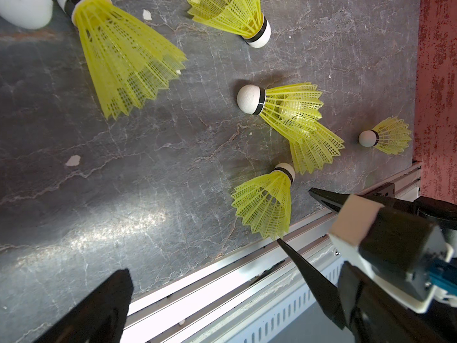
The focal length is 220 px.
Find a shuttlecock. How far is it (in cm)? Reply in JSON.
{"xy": [229, 14], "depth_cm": 16.5}
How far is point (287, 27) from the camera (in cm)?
26.3
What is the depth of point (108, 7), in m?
0.132
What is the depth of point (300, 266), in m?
0.202
